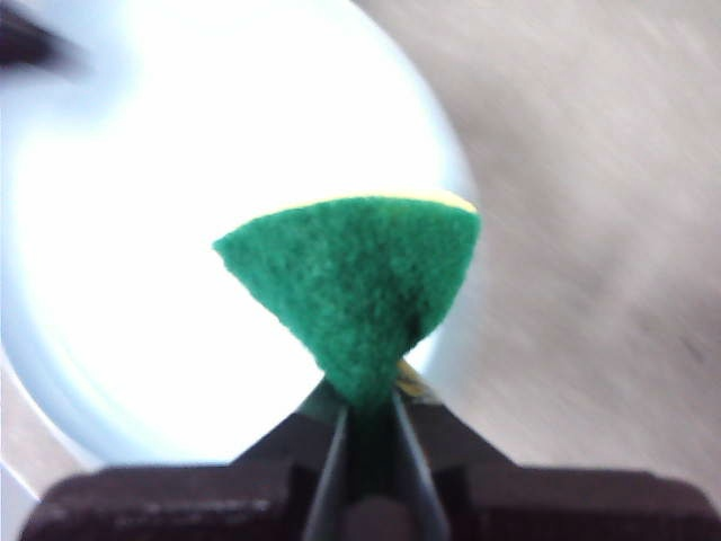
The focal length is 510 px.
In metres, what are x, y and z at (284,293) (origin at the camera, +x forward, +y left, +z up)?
(0.103, 0.017, -0.005)

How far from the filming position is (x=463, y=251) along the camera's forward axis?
0.12m

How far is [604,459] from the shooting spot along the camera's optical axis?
0.23 m

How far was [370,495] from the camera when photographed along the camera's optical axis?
4.04 inches

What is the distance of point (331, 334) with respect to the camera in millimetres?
101

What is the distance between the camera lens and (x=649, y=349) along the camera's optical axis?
238mm

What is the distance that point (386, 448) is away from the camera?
10.3 centimetres

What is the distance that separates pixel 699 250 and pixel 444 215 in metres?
0.20

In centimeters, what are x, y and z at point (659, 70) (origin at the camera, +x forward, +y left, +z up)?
(27.7, -15.7, 10.8)

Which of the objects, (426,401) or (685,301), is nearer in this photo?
(426,401)

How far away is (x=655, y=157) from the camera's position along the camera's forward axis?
10.39 inches

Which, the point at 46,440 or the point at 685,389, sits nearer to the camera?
the point at 685,389

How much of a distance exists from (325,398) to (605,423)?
0.18 metres

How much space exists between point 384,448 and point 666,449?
0.18 metres

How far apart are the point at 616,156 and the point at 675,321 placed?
9.0 cm

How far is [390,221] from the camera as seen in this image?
10.5cm

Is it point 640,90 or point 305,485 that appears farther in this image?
point 640,90
